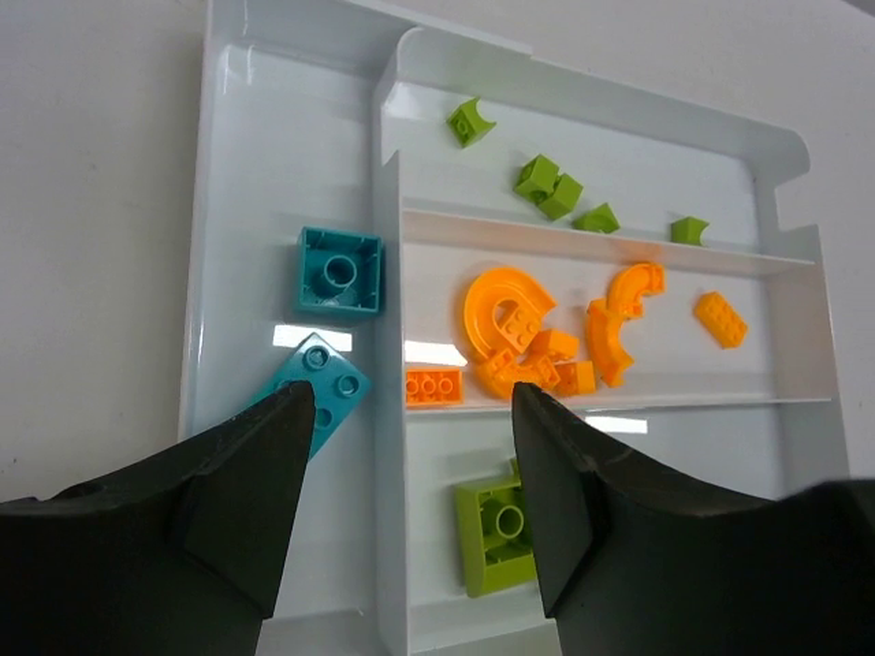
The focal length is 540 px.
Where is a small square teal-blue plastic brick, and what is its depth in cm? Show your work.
Pixel: (338, 263)
Edge pixels: (337, 317), (341, 231)
Apparent size = sqrt((341 - 337)^2 + (317 - 231)^2) = 86 px
Real size: about 3.4 cm
Depth = focal length * real size / apparent size = 540 * 3.4 / 86 = 21.3 cm
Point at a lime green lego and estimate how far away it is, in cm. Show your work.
Pixel: (490, 511)
Edge pixels: (487, 480), (502, 588)
Apparent size = sqrt((502 - 487)^2 + (588 - 480)^2) = 109 px
Real size: about 4.4 cm
Depth = focal length * real size / apparent size = 540 * 4.4 / 109 = 21.8 cm
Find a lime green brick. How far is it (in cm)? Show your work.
Pixel: (563, 198)
Edge pixels: (548, 215), (576, 181)
Apparent size = sqrt((576 - 548)^2 + (215 - 181)^2) = 44 px
Real size: about 2.1 cm
Depth = focal length * real size / apparent size = 540 * 2.1 / 44 = 25.8 cm
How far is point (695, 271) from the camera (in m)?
0.31
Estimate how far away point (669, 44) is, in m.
0.33
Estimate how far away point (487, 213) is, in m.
0.26
